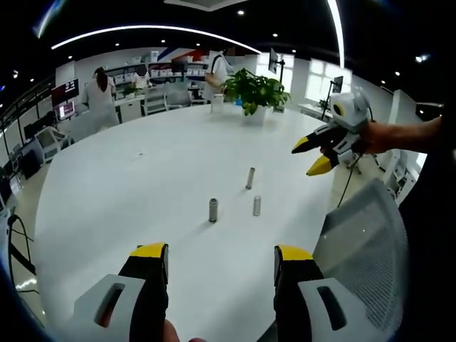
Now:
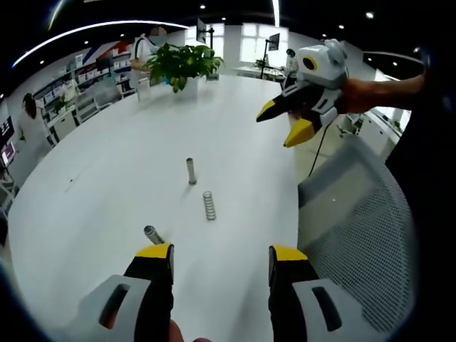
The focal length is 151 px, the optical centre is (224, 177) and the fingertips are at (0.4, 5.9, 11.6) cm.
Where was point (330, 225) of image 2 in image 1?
[346, 255]
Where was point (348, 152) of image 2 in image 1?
[368, 190]
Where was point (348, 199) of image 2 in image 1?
[362, 233]
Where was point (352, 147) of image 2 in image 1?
[373, 187]
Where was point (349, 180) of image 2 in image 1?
[365, 214]
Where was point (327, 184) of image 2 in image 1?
[347, 217]
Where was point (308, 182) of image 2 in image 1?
[335, 212]
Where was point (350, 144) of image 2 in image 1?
[372, 184]
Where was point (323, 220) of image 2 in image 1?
[340, 249]
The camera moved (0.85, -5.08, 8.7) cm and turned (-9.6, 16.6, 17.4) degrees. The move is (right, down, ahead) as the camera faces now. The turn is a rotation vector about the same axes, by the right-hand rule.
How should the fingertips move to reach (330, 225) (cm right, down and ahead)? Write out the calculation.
Match in image 1: (346, 255)
Lens distortion: too large to triangulate
Depth ≈ 20.6 cm
Right of the camera ≈ 18.6 cm
Down from the camera ≈ 8.3 cm
From the fingertips = (right, down, depth) - fingertips = (18.6, 8.3, 20.6) - (0.4, 5.9, 11.6) = (18.2, 2.4, 9.0) cm
Would the fingertips close on that exact spot? no
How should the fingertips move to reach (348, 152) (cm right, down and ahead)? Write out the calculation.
Match in image 1: (368, 190)
Lens distortion: too large to triangulate
Depth ≈ 20.3 cm
Right of the camera ≈ 22.4 cm
Down from the camera ≈ -4.7 cm
From the fingertips = (right, down, depth) - fingertips = (22.4, -4.7, 20.3) - (0.4, 5.9, 11.6) = (22.0, -10.6, 8.7) cm
Would the fingertips close on that exact spot? no
